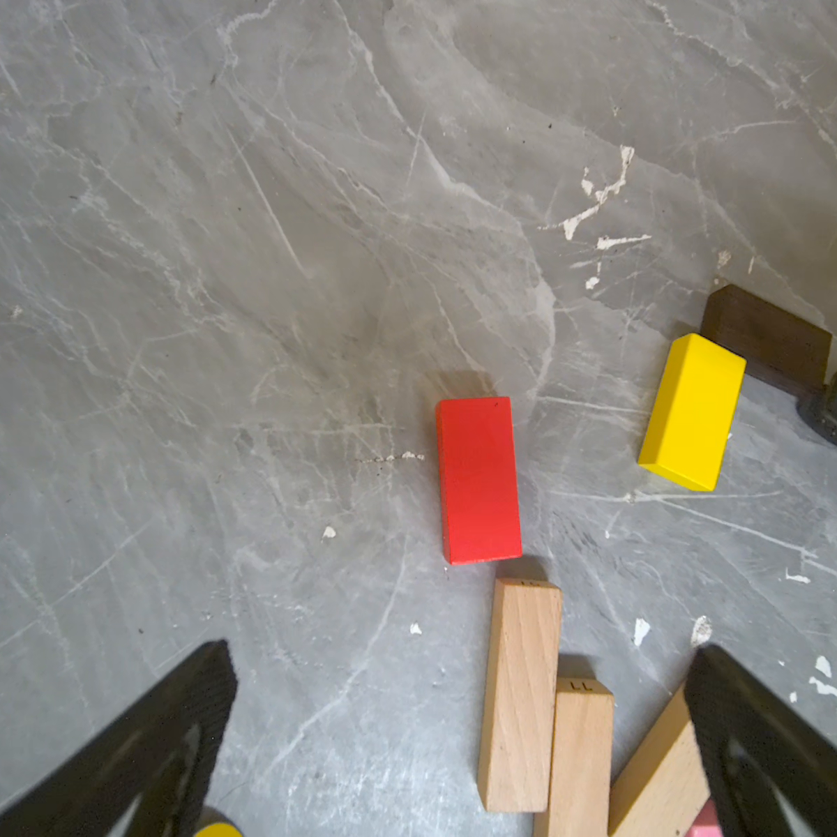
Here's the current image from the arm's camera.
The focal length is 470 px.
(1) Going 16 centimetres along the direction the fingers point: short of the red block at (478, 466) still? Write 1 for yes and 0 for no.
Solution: 0
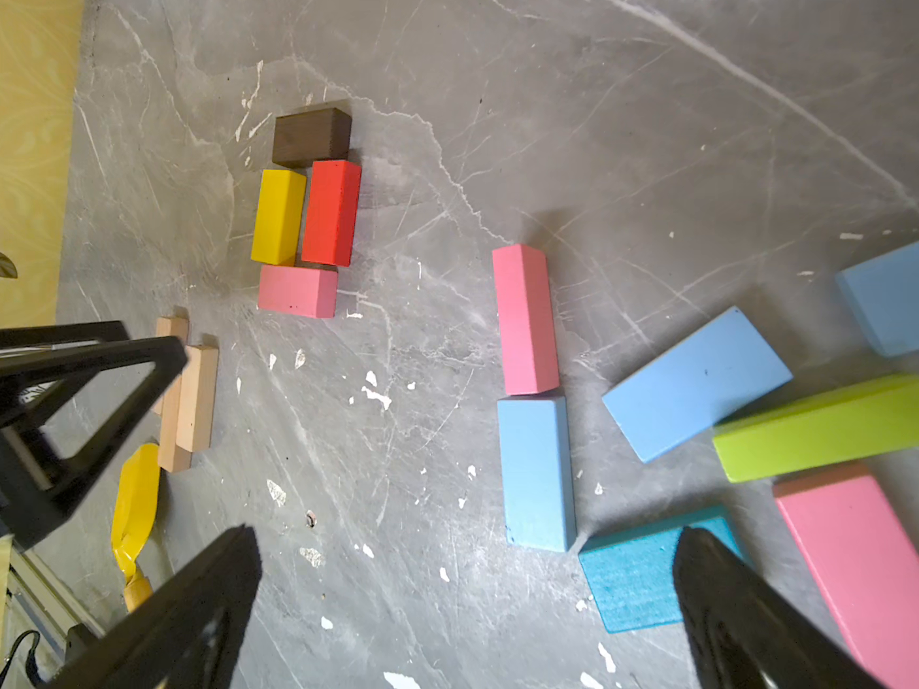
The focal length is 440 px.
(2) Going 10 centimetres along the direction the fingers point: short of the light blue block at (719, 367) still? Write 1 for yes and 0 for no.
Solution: 0
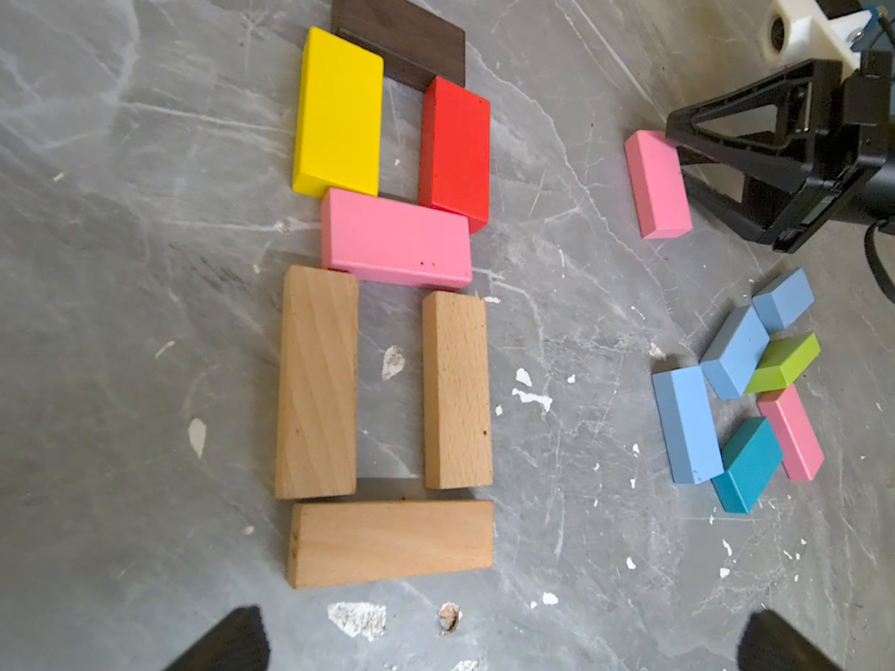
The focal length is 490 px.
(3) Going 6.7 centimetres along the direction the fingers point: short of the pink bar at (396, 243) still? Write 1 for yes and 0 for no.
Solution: 1
